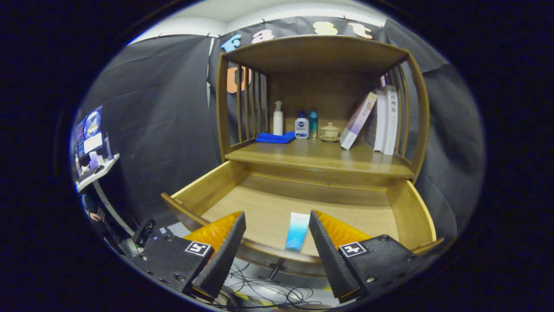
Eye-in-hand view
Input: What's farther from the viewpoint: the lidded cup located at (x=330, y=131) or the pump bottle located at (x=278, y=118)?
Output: The pump bottle.
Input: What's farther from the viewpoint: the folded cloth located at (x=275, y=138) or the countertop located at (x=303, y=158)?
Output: The folded cloth.
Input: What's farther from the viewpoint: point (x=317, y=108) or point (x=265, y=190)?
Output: Point (x=317, y=108).
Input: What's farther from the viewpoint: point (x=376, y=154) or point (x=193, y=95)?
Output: Point (x=193, y=95).
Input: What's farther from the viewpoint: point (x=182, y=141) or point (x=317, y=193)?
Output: Point (x=182, y=141).
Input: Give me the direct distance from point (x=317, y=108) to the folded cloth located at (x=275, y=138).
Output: 0.253 m.
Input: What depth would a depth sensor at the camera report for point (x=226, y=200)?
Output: 0.380 m.
